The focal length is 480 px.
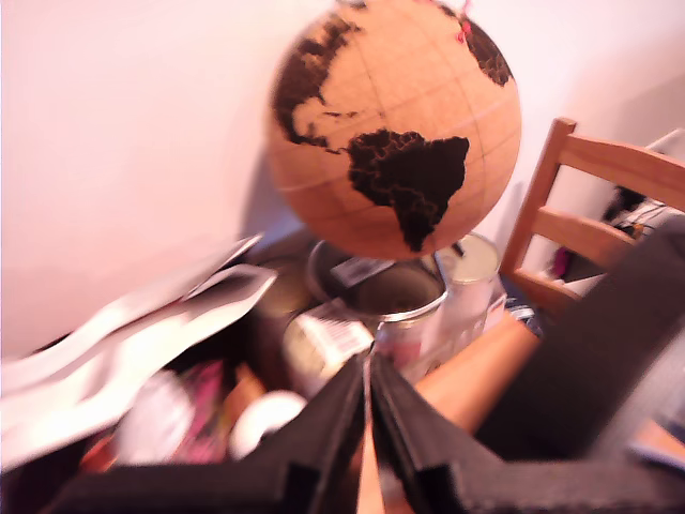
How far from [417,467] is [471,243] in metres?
0.582

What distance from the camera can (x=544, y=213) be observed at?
85.4 cm

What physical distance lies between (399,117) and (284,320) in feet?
0.907

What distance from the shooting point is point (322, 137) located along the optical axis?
1.383 ft

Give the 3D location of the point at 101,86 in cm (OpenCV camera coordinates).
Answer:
(-24.7, -17.1, 49.1)

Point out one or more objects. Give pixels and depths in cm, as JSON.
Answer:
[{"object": "cork globe", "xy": [394, 122], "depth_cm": 40.0}]

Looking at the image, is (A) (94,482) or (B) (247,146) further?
(B) (247,146)

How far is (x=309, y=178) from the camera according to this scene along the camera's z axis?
443 millimetres

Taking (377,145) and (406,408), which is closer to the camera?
(406,408)

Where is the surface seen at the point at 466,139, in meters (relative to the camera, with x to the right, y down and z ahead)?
(0.101, -0.098, 0.410)

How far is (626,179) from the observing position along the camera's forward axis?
726mm

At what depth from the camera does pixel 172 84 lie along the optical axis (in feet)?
1.718

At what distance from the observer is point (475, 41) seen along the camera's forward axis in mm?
419

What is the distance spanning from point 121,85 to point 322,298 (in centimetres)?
31.3

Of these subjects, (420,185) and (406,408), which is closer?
(406,408)

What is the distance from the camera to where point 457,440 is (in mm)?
85

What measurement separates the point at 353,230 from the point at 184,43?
0.270 m

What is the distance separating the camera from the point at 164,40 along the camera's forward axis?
49.6 centimetres
